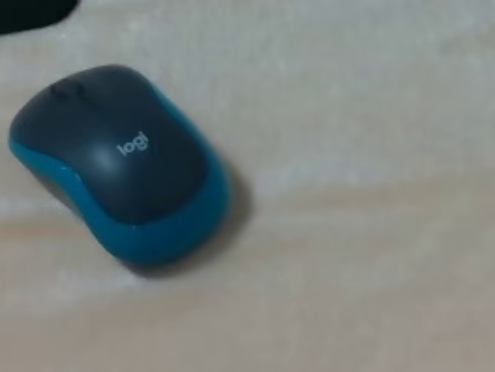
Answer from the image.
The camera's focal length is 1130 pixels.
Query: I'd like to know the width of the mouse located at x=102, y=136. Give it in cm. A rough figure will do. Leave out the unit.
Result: 5
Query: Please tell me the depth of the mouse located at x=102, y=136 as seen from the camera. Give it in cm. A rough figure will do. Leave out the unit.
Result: 40
